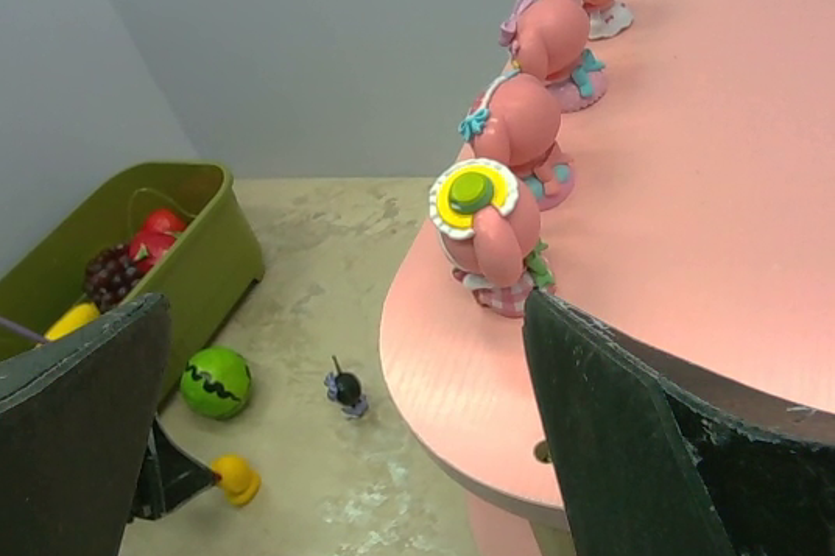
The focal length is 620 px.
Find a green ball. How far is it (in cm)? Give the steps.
Position in the image: (217, 373)
Edges: (216, 348), (216, 418)
Apparent size = 418 - 348 = 70 px
Real size ≈ 7.9 cm
Depth = focal length × real size / apparent size = 620 × 7.9 / 70 = 70.0 cm
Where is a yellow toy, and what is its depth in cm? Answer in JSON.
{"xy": [237, 478], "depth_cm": 61.7}
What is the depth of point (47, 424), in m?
0.091
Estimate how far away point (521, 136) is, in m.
0.256
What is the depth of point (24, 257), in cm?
85.9
